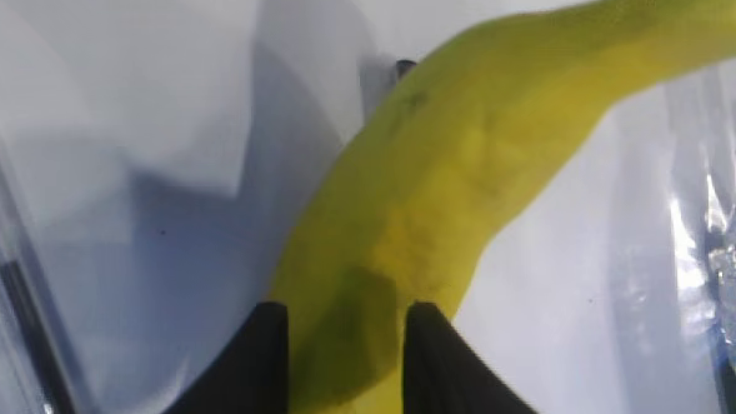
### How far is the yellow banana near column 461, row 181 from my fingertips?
The straight-line distance between the gripper tips and the yellow banana near column 461, row 181 is 0.039 meters.

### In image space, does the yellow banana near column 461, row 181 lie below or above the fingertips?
The yellow banana near column 461, row 181 appears above the fingertips in the picture.

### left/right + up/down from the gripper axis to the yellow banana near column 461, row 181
To center the yellow banana near column 461, row 181 on the tool axis, the gripper moves 0.021 meters right and 0.033 meters up.

